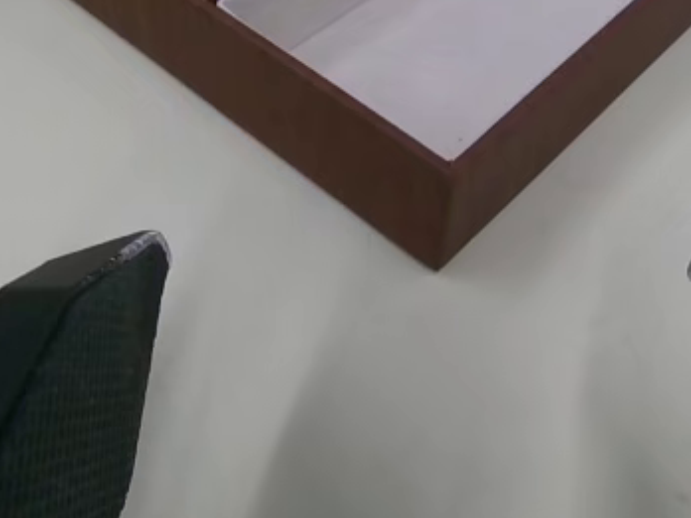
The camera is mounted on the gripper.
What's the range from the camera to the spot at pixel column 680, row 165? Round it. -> 16 centimeters.
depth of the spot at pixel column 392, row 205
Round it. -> 14 centimeters from the camera.
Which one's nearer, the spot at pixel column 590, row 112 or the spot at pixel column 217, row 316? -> Going with the spot at pixel column 217, row 316.
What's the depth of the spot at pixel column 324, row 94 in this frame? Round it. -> It's 13 centimeters away.
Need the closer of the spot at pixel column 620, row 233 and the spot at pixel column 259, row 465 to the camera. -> The spot at pixel column 259, row 465 is closer.
